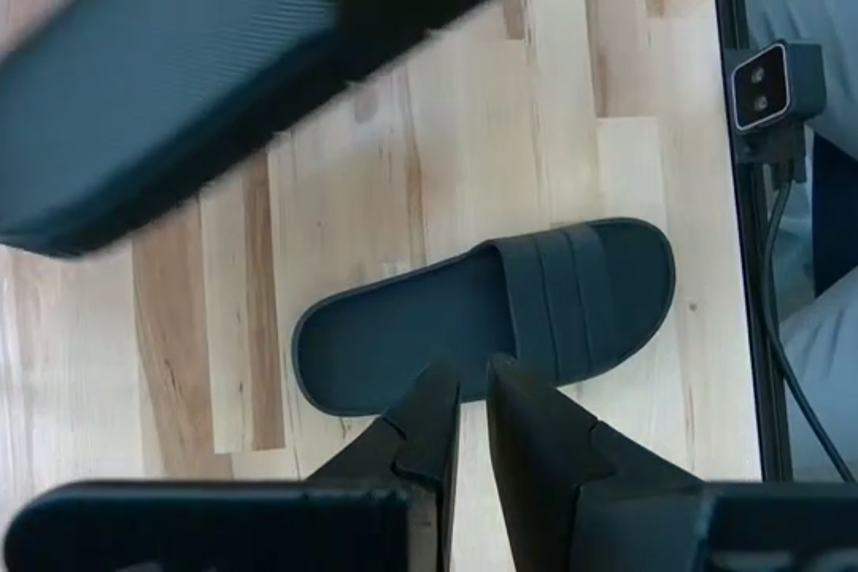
How far forward until the jaws are level with the black slide at [552, 296]?
A) 84 mm
B) 171 mm
=> B)
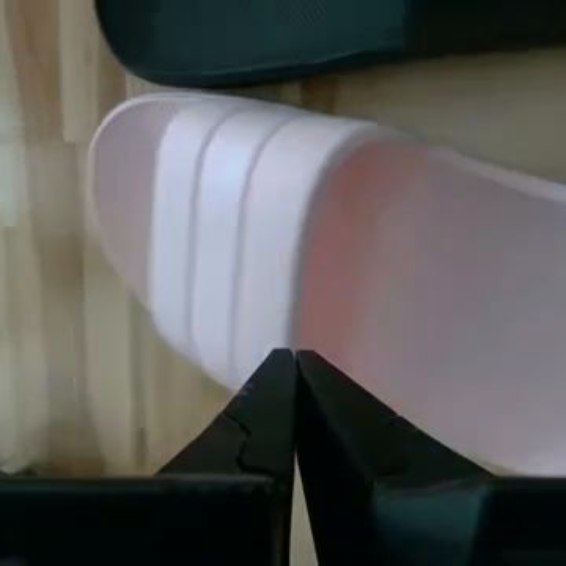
How far forward until the jaws are level with the black slide at [208, 44]?
A) 99 mm
B) 178 mm
=> A)
